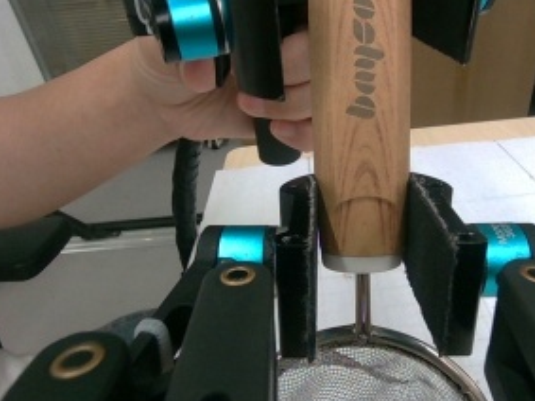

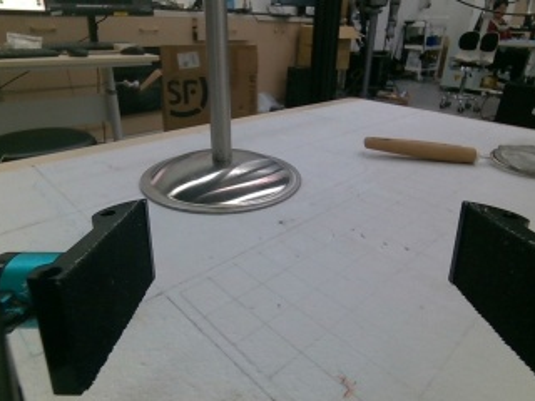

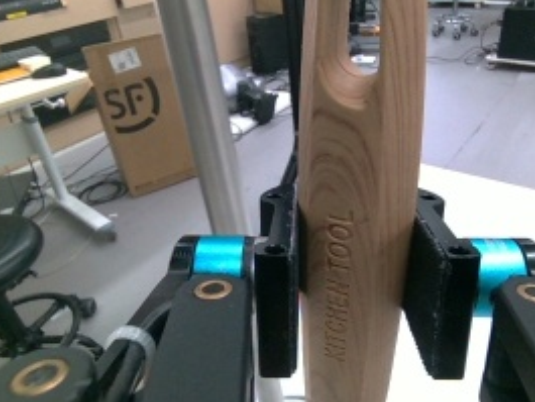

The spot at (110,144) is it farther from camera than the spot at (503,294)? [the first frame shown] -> Yes
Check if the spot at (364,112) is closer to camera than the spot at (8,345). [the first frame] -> Yes
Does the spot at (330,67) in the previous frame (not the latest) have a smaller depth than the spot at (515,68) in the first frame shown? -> Yes
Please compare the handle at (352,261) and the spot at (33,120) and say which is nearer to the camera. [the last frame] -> handle at (352,261)
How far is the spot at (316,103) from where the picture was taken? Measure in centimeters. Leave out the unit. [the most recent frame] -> 8.5
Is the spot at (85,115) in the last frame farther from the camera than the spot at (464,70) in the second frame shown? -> No
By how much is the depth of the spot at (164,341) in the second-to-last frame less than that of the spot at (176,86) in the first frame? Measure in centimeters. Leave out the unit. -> 7.7
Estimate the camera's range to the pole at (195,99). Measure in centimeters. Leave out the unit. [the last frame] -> 17.9
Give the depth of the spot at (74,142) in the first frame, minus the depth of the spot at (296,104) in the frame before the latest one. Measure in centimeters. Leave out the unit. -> -298.2
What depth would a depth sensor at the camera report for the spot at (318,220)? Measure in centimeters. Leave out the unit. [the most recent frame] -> 9.2
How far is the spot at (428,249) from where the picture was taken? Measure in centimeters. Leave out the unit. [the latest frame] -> 8.4
